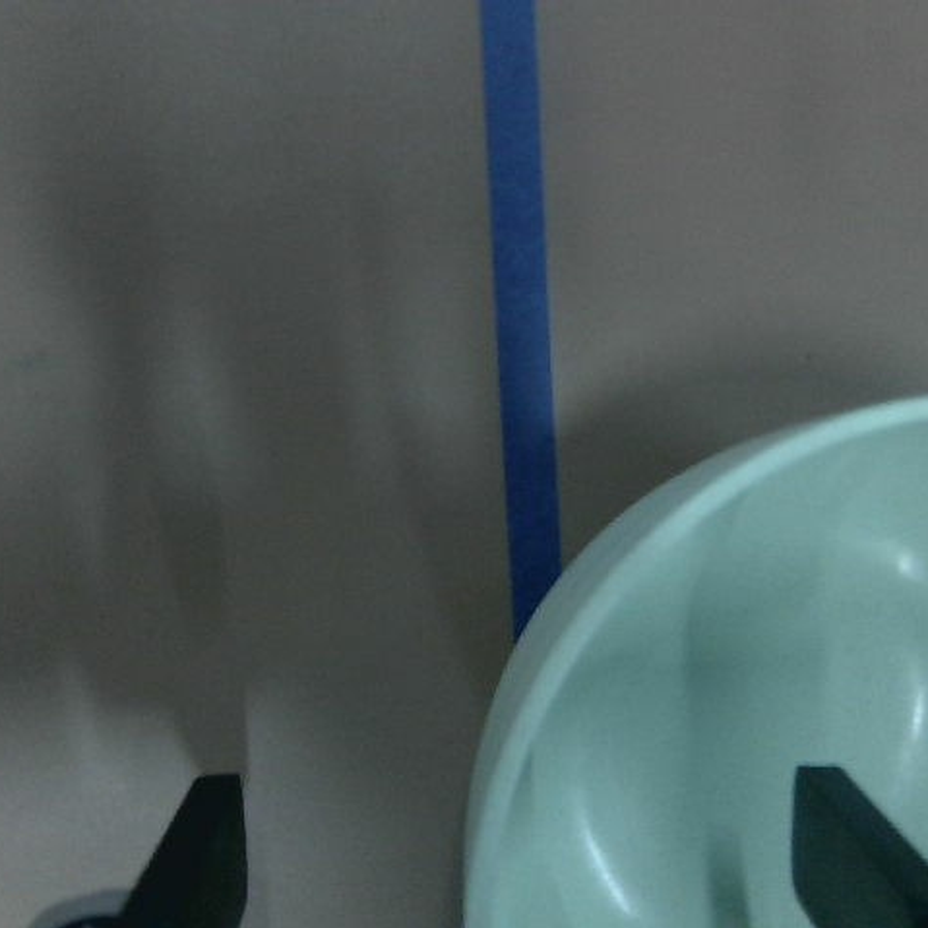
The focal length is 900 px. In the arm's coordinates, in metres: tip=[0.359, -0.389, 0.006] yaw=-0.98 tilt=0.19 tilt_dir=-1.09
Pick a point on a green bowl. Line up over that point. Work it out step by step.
Green bowl: pixel (835, 591)
Going straight down, the gripper lands at: (512, 789)
Gap right in the image ≈ 0.059 m
Gap up in the image ≈ 0.034 m
Image right, in the arm's axes = (cos(yaw), sin(yaw)) = (cos(-0.98), sin(-0.98)) = (0.557, -0.830)
Image up, in the arm's axes = (-sin(yaw), cos(yaw)) = (0.830, 0.557)
Move = gap right · image right + gap up · image up = 0.059 · (0.557, -0.830) + 0.034 · (0.830, 0.557) = (0.061, -0.030) m
New position = tip + move = (0.359, -0.389) + (0.061, -0.030) = (0.420, -0.419) m
Distance to move = √(0.061² + (-0.030)²) = 0.068 m
Lined up already (within 0.02 m)? 0.068 ≥ 0.02, so no
